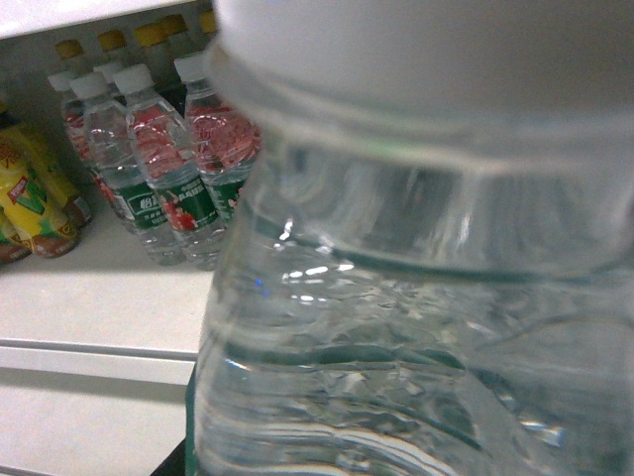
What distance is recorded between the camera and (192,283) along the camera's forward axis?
455 mm

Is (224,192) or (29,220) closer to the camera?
(224,192)

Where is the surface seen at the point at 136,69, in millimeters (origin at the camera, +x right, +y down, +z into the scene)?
(-167, -159, 346)

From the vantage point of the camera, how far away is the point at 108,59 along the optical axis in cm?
41.9

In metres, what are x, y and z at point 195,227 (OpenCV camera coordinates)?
(-0.139, -0.023, 0.424)

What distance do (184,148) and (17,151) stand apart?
27.7cm

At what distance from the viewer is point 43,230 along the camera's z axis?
533 millimetres

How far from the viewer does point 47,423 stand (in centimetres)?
64.8

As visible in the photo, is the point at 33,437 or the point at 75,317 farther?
the point at 33,437

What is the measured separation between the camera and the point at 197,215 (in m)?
0.417

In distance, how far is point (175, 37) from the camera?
0.368 meters

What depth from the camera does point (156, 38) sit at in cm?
36.4

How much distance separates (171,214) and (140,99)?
0.378 feet

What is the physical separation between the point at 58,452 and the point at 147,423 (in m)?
0.137

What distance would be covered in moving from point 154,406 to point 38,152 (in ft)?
1.360

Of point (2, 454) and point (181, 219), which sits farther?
point (2, 454)

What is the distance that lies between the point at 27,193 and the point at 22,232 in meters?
0.060

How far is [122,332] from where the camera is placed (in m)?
0.412

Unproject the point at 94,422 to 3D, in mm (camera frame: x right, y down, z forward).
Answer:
(-371, 279, 632)

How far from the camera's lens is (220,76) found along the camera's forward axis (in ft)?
1.023

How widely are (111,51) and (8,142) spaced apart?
0.205 m
